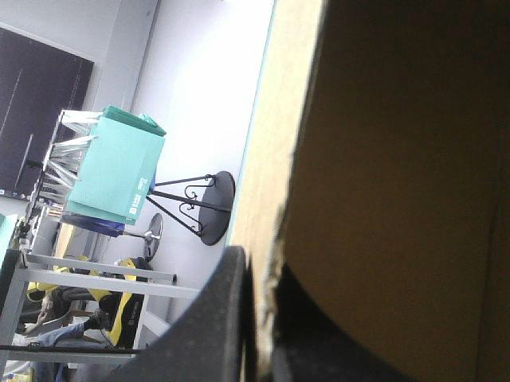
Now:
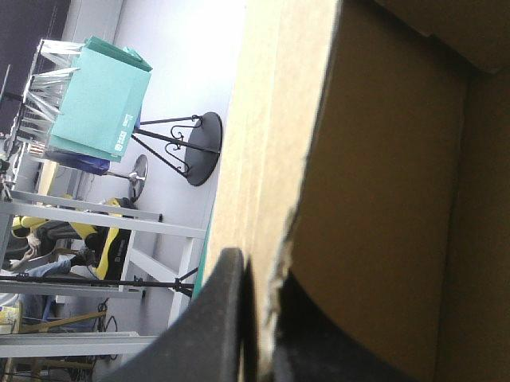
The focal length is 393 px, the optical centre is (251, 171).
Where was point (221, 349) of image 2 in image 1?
on the gripper
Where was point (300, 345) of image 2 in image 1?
on the gripper
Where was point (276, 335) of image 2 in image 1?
on the gripper
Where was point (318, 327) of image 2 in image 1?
on the gripper
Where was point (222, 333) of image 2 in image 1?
on the gripper
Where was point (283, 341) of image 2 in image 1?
on the gripper
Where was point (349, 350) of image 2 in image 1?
on the gripper
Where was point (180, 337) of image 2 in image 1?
on the gripper
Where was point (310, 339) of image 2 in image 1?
on the gripper
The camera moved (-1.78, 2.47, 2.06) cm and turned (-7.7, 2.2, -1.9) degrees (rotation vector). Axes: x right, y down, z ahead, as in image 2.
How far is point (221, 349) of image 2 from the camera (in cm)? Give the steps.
Match in image 1: it moves with the camera, so can't triangulate
Estimated depth ≈ 6.7 cm
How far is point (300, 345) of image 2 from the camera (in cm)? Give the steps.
Match in image 1: it moves with the camera, so can't triangulate
Estimated depth ≈ 6.8 cm
